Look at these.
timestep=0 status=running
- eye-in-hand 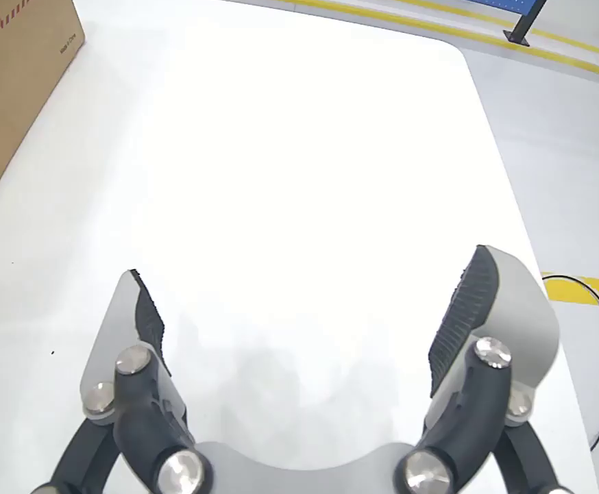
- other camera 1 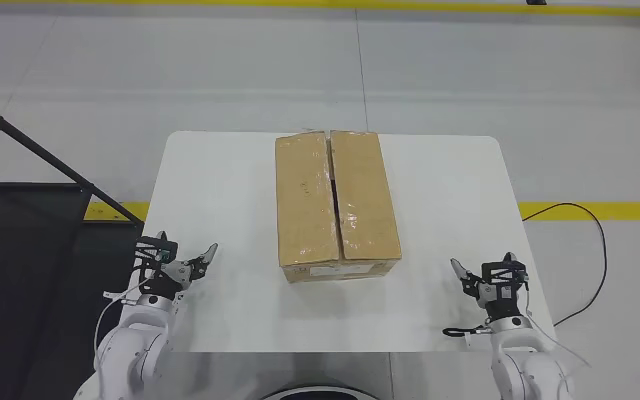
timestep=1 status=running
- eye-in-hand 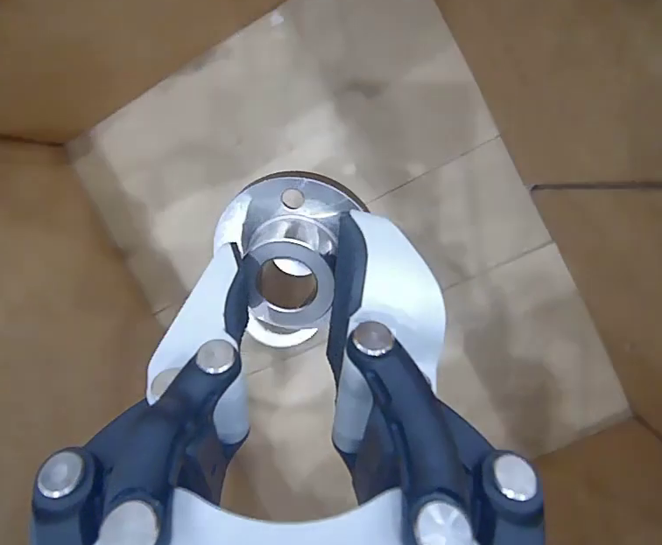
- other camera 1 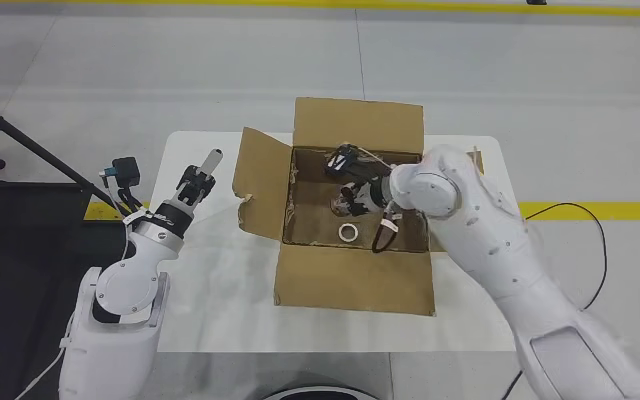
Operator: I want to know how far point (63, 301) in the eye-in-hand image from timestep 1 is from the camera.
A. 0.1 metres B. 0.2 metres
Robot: B
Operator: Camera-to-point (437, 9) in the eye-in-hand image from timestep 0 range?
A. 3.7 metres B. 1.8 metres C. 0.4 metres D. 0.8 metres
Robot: B
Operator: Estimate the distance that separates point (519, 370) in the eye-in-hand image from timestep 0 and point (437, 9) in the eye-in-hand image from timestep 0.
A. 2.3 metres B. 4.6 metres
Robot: A
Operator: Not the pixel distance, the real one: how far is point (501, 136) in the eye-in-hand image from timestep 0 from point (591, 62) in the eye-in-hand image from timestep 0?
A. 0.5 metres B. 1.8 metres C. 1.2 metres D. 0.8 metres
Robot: C
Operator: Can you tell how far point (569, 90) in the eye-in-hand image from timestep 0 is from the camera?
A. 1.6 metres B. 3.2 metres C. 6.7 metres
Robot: A
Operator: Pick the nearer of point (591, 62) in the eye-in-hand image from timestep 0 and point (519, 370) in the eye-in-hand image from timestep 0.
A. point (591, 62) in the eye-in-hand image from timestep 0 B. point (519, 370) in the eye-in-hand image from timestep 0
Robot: B
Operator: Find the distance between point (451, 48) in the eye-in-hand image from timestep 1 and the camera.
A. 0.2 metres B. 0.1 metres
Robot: A
